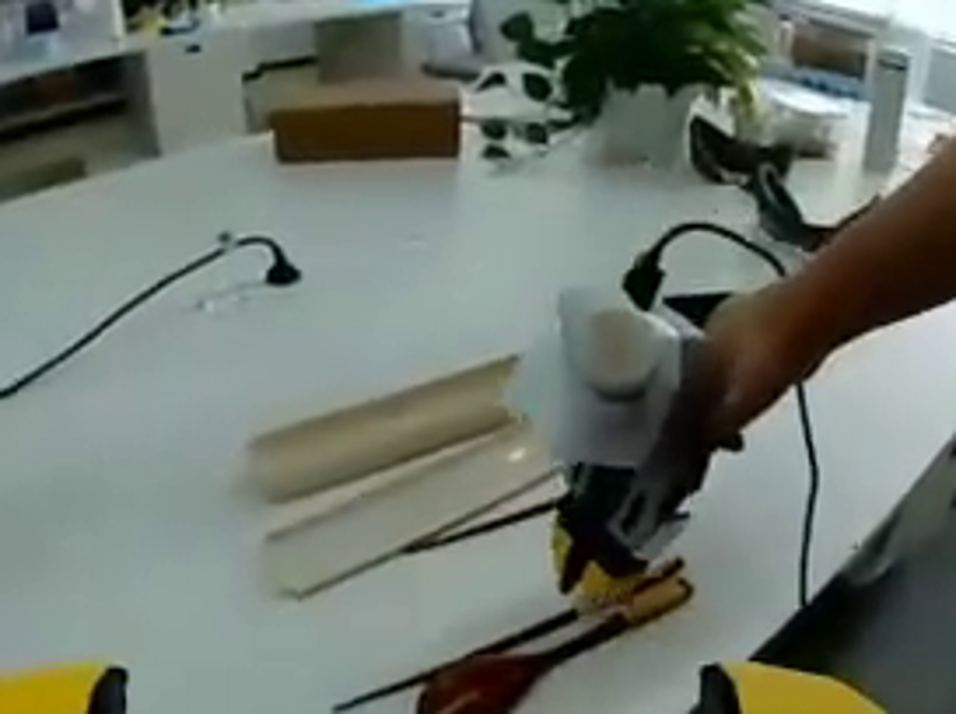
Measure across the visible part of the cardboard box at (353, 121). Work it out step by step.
Physical span ≈ 30.3 cm
Endpoints: (271, 127), (459, 115)
Apparent span = sqrt((459 - 271)^2 + (127 - 115)^2) = 188 px
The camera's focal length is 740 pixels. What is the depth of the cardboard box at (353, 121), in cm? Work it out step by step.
Distance from the camera = focal length * physical span / apparent span = 740 * 30.3 / 188 = 119.3 cm
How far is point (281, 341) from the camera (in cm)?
68.4
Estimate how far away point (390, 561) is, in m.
0.453
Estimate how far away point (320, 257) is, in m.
0.840
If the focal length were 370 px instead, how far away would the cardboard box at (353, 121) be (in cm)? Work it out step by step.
Distance from the camera = focal length * physical span / apparent span = 370 * 30.3 / 188 = 59.6 cm
